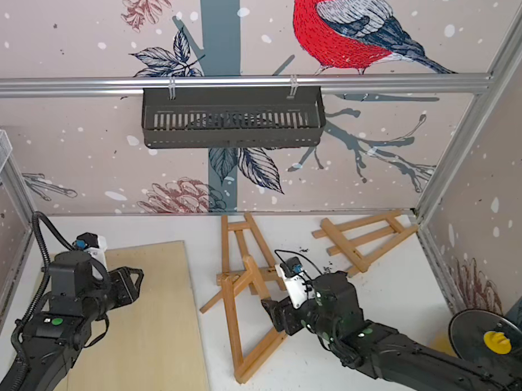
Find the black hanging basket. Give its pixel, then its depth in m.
(193, 118), 1.077 m
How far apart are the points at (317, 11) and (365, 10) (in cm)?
10.1
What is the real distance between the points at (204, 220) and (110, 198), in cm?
29.1
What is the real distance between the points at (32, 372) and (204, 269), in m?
0.610
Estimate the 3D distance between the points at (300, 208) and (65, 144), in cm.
70.6
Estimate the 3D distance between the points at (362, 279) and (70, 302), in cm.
76.7
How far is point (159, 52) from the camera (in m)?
0.921
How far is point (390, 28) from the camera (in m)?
0.881
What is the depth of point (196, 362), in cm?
90.3
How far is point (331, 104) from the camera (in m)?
1.013
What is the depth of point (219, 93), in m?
0.932
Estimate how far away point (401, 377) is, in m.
0.586
